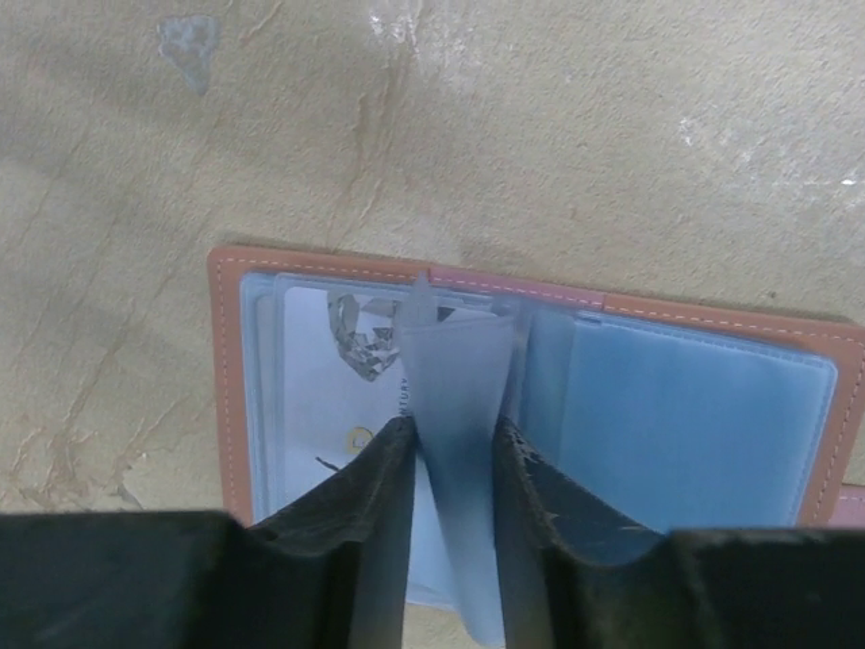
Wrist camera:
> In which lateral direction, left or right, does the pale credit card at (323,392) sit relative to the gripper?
In this image, the pale credit card at (323,392) sits on the gripper's left.
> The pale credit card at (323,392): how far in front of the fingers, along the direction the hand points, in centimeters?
Along the gripper's pointing direction, the pale credit card at (323,392) lies ahead of the fingertips by 1.2 cm.
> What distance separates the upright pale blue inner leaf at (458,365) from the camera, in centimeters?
Seen from the camera, the upright pale blue inner leaf at (458,365) lies at a depth of 13.2 cm.
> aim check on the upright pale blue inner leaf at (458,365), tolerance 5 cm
Yes
